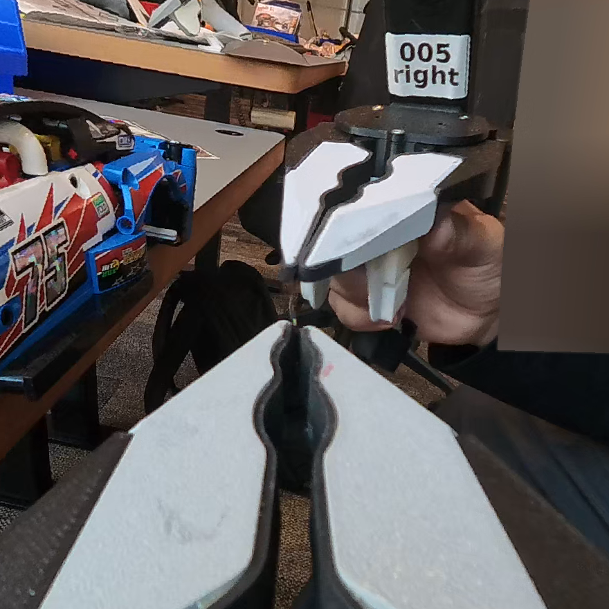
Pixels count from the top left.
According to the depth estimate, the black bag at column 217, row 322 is 93.1 centimetres from the camera.
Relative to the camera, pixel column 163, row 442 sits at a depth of 9.1 centimetres.
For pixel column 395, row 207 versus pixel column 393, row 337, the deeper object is pixel column 393, row 337.
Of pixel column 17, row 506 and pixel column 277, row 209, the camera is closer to pixel column 17, row 506.
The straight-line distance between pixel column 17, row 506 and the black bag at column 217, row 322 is 49.8 centimetres.
